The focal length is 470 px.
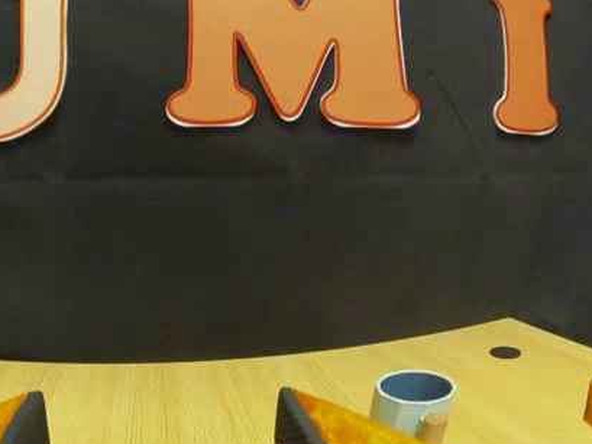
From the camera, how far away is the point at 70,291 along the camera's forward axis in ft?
1.85

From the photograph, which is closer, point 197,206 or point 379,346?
point 197,206

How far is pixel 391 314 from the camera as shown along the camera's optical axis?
706mm

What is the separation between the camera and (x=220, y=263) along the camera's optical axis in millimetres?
618

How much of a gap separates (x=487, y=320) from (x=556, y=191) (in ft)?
0.91

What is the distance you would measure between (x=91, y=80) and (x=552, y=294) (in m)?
0.89

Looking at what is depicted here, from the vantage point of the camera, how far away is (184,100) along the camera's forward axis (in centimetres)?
57.2

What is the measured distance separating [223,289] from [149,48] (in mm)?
385

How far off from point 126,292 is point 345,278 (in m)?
0.31

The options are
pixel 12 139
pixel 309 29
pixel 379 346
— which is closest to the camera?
pixel 12 139

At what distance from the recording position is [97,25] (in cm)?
52.3

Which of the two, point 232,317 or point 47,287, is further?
point 232,317

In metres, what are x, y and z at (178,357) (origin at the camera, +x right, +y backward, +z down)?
(-0.158, -0.619, 0.222)

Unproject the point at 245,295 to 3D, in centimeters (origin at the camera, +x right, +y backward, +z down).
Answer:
(-6.8, -63.4, 11.6)

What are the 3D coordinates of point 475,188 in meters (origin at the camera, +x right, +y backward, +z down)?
(0.291, -0.703, -0.056)

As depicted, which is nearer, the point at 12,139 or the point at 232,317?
the point at 12,139

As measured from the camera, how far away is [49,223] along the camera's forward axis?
0.55 metres

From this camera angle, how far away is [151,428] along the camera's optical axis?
431 mm

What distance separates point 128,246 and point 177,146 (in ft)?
0.54

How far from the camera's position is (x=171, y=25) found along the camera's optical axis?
0.55 metres

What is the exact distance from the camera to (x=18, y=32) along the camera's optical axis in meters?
0.49

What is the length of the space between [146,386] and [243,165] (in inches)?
13.83

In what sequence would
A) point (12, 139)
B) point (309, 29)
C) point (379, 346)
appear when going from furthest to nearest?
point (379, 346), point (309, 29), point (12, 139)
